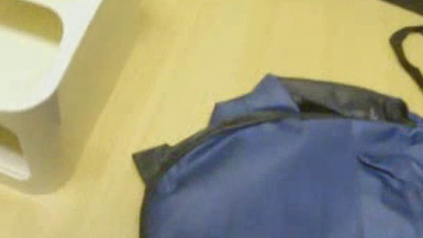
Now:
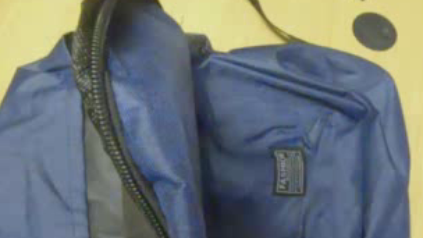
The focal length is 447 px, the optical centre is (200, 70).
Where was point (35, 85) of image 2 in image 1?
[241, 123]
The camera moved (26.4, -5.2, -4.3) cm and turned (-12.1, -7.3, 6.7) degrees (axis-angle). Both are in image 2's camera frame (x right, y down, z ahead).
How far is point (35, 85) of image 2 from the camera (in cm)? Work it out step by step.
Match in image 1: (241, 123)
Lens distortion: too large to triangulate
Depth by eye ≈ 42.8 cm
